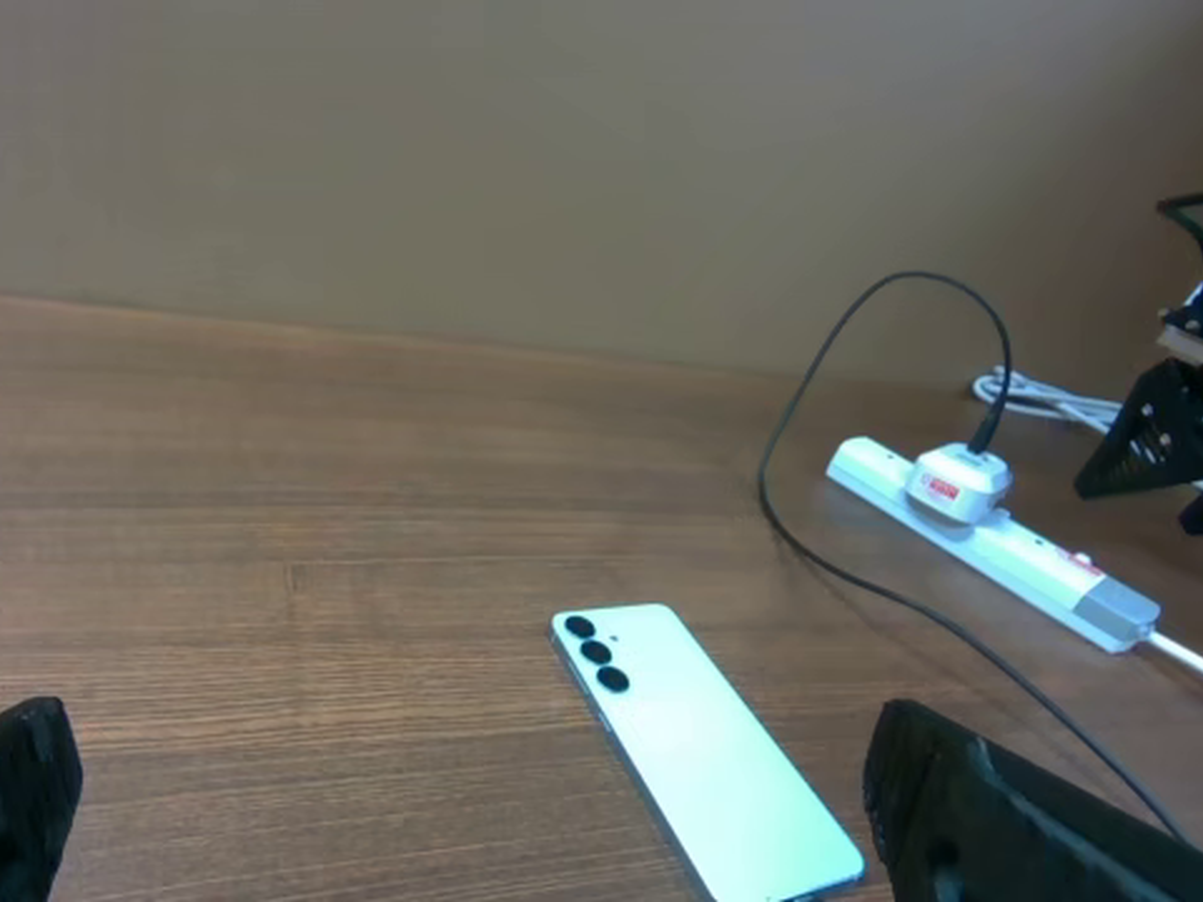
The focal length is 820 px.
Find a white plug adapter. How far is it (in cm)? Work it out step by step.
Location: (961, 479)
Opposite edges: (942, 515), (972, 455)
Span in pixels = √((972 - 942)² + (515 - 455)²) = 67 px
True span ≈ 4.4 cm
Depth = focal length × true span / span in pixels = 820 × 4.4 / 67 = 53.9 cm
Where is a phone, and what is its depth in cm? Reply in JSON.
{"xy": [765, 843], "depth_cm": 29.5}
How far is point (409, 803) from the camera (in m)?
0.283
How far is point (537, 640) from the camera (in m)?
0.370
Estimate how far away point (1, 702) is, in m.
0.280
